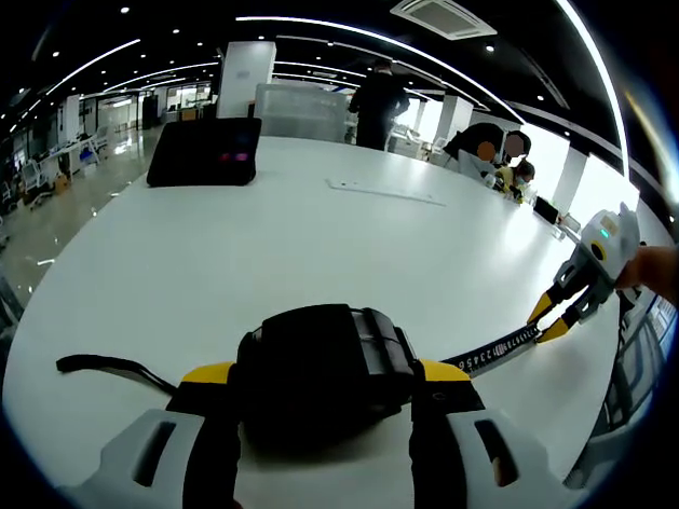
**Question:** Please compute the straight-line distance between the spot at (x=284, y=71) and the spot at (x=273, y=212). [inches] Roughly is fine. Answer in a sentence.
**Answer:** The direct distance between the spot at (x=284, y=71) and the spot at (x=273, y=212) works out to 263 in.

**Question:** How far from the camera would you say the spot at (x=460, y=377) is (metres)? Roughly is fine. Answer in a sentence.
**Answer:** Looking through the camera, the spot at (x=460, y=377) is about 0.08 m away.

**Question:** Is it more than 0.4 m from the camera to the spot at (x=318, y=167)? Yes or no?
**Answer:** yes

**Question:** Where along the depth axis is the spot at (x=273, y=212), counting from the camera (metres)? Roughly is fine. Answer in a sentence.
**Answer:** The spot at (x=273, y=212) has a depth from the camera of 0.33 m.

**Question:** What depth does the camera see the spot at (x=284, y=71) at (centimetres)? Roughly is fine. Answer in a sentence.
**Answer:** From the viewpoint of this photo, the spot at (x=284, y=71) is 461 cm away.

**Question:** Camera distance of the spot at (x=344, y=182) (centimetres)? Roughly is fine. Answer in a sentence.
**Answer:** The spot at (x=344, y=182) has a depth from the camera of 50 cm.

